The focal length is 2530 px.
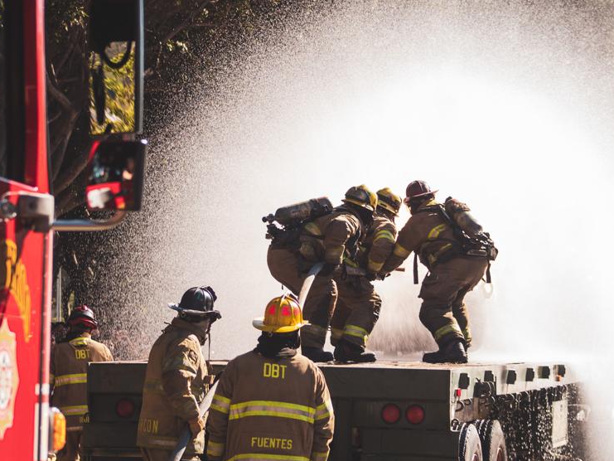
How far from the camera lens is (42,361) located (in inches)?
319

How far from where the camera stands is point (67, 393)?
21544mm

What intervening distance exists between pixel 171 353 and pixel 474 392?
7.02 feet

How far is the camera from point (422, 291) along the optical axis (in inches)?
806

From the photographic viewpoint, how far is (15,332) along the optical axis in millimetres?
7763

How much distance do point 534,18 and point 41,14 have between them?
44.9m

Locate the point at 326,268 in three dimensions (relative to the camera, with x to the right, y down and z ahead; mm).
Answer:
(146, 288, 19343)

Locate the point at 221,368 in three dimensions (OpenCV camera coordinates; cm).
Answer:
(-56, 91, 1669)

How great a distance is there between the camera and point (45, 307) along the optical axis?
26.5 ft

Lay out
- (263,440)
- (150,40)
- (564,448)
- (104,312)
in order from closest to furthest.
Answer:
(263,440) → (564,448) → (150,40) → (104,312)

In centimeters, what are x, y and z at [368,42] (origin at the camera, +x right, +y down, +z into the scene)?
(102, -312, 4207)

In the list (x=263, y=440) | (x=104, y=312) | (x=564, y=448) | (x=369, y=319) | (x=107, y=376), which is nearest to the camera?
(x=263, y=440)

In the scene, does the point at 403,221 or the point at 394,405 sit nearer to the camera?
the point at 394,405

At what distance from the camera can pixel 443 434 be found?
1466 centimetres

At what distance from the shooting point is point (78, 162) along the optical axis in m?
28.8

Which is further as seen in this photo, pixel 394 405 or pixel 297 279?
pixel 297 279

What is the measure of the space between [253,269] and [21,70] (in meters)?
25.0

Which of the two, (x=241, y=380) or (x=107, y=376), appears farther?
(x=107, y=376)

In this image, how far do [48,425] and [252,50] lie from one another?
28.4 metres

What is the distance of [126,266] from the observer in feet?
130

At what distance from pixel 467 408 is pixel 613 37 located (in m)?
40.2

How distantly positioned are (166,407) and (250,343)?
1207cm

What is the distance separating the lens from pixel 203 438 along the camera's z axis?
15756 millimetres
